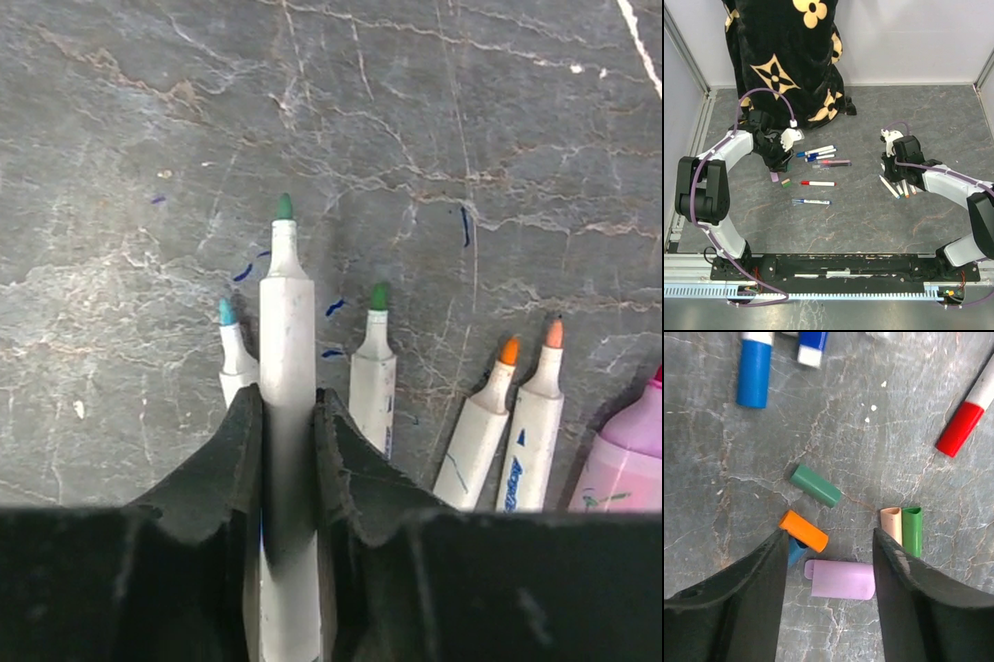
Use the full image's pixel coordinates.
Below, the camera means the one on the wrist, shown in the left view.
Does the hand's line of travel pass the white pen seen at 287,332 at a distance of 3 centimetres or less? Yes
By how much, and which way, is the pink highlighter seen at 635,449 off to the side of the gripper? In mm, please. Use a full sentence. Measured left/right from the fingertips, the pink highlighter seen at 635,449 sits 95 millimetres to the right.
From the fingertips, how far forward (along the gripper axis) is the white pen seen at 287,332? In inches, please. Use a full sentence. Moving straight along its axis, the tool tip reaches the level of the white pen seen at 287,332 after 0.3 inches.
